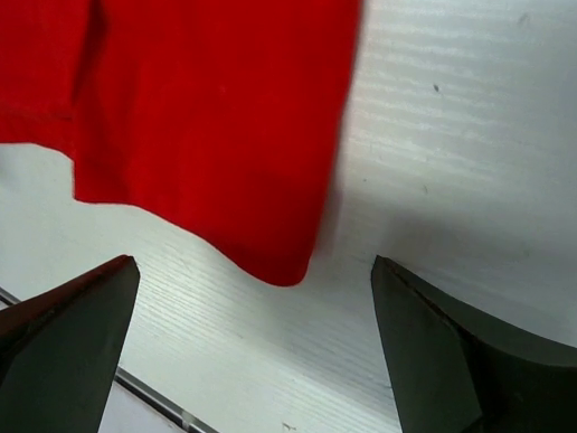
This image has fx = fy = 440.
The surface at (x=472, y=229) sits 0.129 meters from the camera.
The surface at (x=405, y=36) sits 0.117 meters from the camera.
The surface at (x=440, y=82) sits 0.117 meters from the camera.
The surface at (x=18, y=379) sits 0.078 meters from the camera.
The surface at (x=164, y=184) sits 0.175 meters from the camera.
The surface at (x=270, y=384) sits 0.211 meters from the camera.
